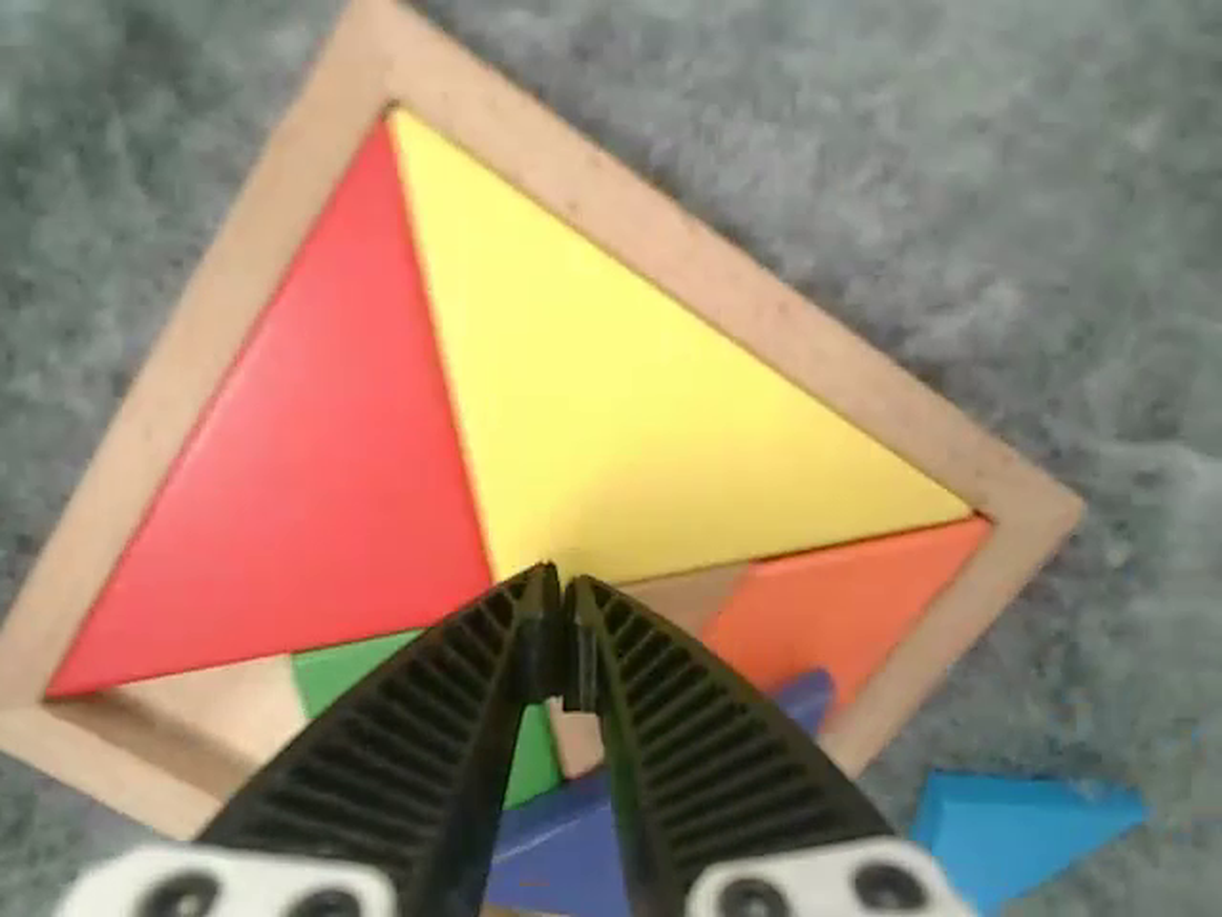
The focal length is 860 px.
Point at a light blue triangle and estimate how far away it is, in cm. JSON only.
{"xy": [1003, 835], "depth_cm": 14.3}
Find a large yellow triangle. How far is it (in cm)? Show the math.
Location: (638, 449)
Opposite edges: (497, 576), (684, 308)
Apparent size = √((684 − 497)² + (576 − 308)²) = 327 px
Actual size ≈ 4.8 cm
Distance = focal length × actual size / apparent size = 860 × 4.8 / 327 = 12.6 cm
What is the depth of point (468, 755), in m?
0.09
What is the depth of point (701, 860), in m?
0.08
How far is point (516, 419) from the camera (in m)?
0.12
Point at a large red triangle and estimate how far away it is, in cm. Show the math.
Location: (312, 520)
Opposite edges: (210, 407), (486, 563)
Apparent size = √((486 − 210)² + (563 − 407)²) = 317 px
Actual size ≈ 4.4 cm
Distance = focal length × actual size / apparent size = 860 × 4.4 / 317 = 11.9 cm
